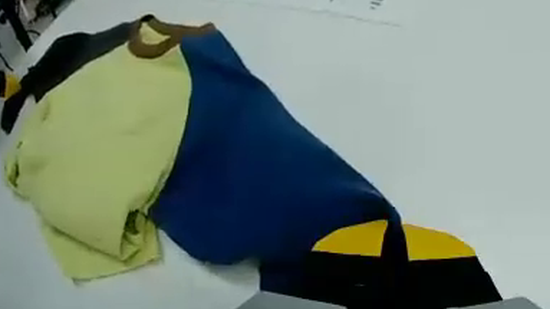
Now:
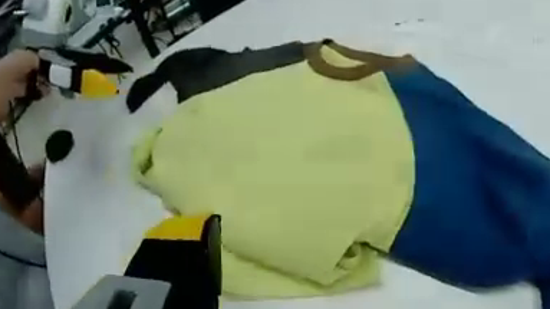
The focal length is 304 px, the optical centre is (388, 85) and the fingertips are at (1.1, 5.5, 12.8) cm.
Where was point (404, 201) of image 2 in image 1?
[162, 170]
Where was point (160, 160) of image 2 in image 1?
[22, 166]
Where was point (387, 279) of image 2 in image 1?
[165, 255]
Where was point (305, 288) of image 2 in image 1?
[113, 264]
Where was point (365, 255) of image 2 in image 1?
[148, 230]
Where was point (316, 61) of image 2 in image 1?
[134, 41]
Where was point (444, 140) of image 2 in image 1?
[217, 111]
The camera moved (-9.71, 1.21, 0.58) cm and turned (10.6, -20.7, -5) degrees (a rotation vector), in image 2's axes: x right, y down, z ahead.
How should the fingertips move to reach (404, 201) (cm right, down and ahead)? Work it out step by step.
In image 1: (162, 170)
Lens distortion: too large to triangulate
Depth ≈ 18.1 cm
Right of the camera ≈ 1.0 cm
Down from the camera ≈ 7.3 cm
Offset = (right, down, depth) - fingertips = (1.0, 7.3, 18.1) - (1.1, 5.5, 12.8) = (-0.1, 1.8, 5.3) cm
Is that point where the fingertips would close? no
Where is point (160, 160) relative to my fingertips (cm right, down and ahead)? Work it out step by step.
In image 1: (22, 166)
Lens distortion: too large to triangulate
Depth ≈ 20.7 cm
Right of the camera ≈ -20.3 cm
Down from the camera ≈ 6.7 cm
Offset = (right, down, depth) - fingertips = (-20.3, 6.7, 20.7) - (1.1, 5.5, 12.8) = (-21.4, 1.2, 7.9) cm
Is that point where the fingertips would close? no
